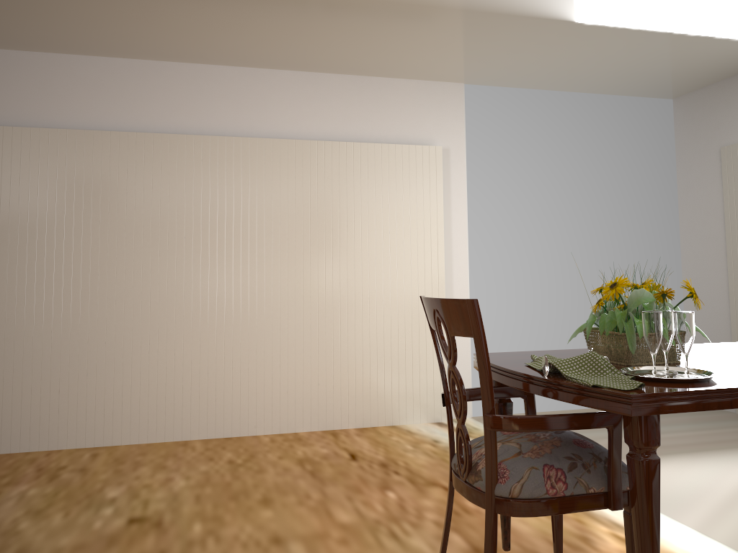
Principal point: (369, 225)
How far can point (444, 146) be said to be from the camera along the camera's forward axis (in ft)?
15.4

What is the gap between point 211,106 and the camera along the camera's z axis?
4.28 m

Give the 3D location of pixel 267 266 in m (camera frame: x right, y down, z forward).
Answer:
(-0.67, 0.27, 4.21)

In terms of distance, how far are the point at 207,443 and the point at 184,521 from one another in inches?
51.4

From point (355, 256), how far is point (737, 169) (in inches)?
112

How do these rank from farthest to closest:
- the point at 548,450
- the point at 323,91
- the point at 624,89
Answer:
the point at 624,89, the point at 323,91, the point at 548,450

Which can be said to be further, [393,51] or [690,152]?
[690,152]

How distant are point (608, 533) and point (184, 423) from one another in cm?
258

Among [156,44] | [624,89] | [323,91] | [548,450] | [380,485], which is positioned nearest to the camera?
[548,450]

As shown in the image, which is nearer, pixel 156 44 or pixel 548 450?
pixel 548 450

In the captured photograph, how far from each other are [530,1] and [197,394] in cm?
305

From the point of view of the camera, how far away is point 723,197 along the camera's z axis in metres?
4.73

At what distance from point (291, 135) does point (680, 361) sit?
3.18 m

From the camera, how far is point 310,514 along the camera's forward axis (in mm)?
2706

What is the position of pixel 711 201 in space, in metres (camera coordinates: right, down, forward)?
(2.61, -0.18, 4.85)

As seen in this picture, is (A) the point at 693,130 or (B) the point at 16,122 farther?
(A) the point at 693,130

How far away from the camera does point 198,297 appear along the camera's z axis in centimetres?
408

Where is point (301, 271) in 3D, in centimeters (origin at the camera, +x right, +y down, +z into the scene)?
(-45, 31, 427)

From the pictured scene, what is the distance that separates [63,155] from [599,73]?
366cm

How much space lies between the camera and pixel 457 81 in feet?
15.5

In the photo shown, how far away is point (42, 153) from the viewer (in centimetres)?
392

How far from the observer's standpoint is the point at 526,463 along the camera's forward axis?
142cm

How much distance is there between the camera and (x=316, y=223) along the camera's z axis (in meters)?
4.32
